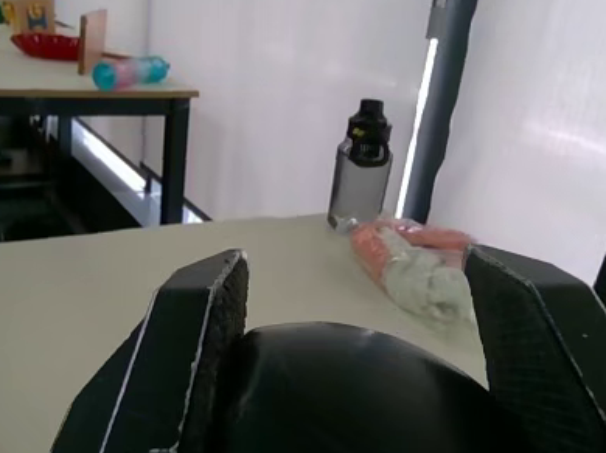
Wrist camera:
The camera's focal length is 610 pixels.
Operator: Camera distance of the surface at (477, 148)?
Robot: 108.1 centimeters
Operator: Camera distance of the surface at (591, 387)?
Robot: 6.1 centimeters
Operator: Camera distance of the surface at (429, 207)?
Robot: 118.6 centimeters
Operator: Camera distance of the surface at (177, 290)?
Robot: 7.7 centimeters
Operator: Camera distance of the surface at (320, 421)?
Robot: 6.8 centimeters
Operator: Camera distance of the surface at (266, 342)?
Robot: 8.2 centimeters
Operator: How much distance separates the camera from the surface at (432, 174)?
Robot: 116.4 centimeters
